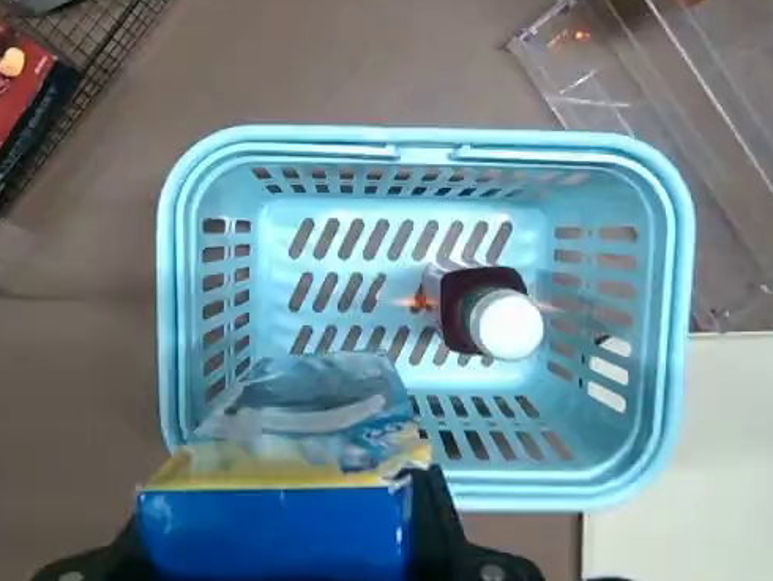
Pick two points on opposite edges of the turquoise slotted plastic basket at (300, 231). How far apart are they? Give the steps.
Physical size ≈ 31.9 cm
Edges: (159, 312), (687, 325)
Apparent size = √((687 − 159)² + (325 − 312)²) = 528 px
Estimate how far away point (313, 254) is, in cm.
54.0
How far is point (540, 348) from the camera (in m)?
0.539
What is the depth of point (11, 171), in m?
0.505
